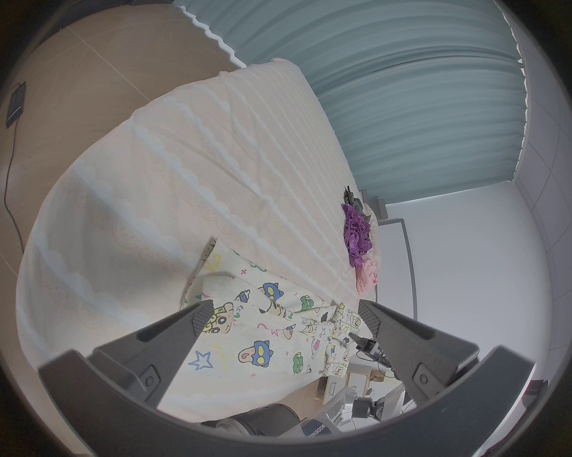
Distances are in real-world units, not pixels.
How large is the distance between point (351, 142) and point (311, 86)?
0.66m

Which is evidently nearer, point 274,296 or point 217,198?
point 217,198

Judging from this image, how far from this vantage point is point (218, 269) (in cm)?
17.0

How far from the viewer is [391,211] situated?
1.91 m

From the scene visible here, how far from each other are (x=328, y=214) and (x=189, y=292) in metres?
0.49

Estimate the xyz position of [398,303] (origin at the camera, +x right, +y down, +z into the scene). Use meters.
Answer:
(1.166, 0.774, 1.274)

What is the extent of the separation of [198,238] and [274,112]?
391 millimetres

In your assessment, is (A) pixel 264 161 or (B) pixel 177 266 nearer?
(B) pixel 177 266

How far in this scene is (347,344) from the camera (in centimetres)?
44.3

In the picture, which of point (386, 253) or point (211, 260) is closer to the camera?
point (211, 260)

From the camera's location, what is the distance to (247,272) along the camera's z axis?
20.2cm

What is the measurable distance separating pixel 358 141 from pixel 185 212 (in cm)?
168.2

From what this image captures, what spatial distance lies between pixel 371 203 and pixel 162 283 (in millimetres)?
2362

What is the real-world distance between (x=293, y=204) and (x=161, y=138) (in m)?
0.28

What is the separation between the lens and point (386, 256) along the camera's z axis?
1.61 meters

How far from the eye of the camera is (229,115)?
0.752 ft

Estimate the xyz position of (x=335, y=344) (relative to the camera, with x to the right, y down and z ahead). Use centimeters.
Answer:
(14.2, 33.1, 36.4)

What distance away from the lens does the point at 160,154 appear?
5.30 inches

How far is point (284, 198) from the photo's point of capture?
1.068 feet

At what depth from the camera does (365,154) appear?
1435mm

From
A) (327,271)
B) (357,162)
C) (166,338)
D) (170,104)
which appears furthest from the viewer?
(357,162)

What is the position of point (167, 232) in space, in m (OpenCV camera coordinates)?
(-0.120, 0.004, 0.135)

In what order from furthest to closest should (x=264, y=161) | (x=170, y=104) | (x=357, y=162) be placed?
(x=357, y=162) → (x=264, y=161) → (x=170, y=104)
